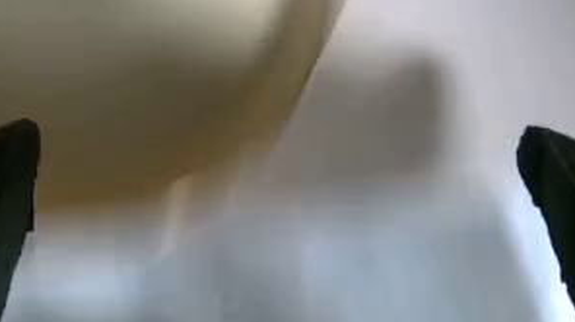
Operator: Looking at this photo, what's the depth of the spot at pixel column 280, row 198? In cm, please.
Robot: Close to 17.5 centimetres.
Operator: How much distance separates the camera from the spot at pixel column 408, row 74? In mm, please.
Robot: It's 172 millimetres away.
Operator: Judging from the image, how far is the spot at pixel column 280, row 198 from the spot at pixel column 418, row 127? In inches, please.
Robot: Estimated: 1.6 inches.
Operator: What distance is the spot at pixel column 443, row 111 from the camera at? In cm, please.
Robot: The spot at pixel column 443, row 111 sits about 17.0 centimetres away.
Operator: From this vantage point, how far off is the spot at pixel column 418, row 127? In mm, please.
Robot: It's about 171 millimetres away.
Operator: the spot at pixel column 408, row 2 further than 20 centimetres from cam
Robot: No.
